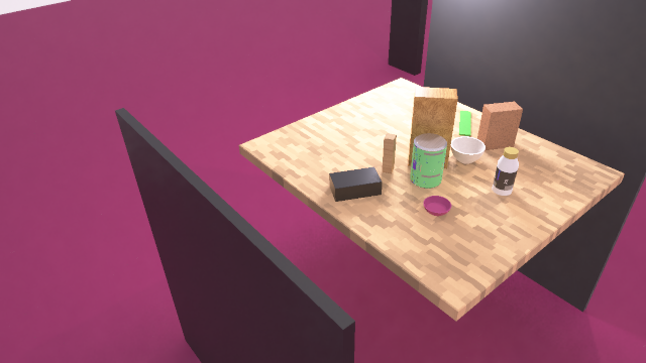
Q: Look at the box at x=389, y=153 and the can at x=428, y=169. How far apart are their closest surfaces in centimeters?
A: 4.6 centimetres
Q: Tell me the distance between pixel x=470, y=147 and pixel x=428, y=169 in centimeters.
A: 20.2 centimetres
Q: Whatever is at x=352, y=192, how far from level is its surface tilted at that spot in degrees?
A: 89 degrees
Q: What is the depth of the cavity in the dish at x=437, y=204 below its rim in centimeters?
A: 1.3 centimetres
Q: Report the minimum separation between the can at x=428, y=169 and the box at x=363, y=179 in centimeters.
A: 8.2 centimetres
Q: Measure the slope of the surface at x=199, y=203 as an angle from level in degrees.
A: 90 degrees
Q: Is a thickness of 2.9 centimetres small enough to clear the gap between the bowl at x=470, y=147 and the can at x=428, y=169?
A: Yes
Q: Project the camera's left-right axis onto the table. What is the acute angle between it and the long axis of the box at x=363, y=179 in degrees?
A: 12 degrees
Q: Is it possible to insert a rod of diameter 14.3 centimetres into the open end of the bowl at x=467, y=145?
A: No
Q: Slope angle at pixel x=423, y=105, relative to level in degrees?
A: 90 degrees
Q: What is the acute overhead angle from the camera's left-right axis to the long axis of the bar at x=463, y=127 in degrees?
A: 76 degrees
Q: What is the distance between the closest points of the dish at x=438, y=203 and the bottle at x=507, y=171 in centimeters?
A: 12.5 centimetres
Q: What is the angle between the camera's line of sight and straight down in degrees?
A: 53 degrees
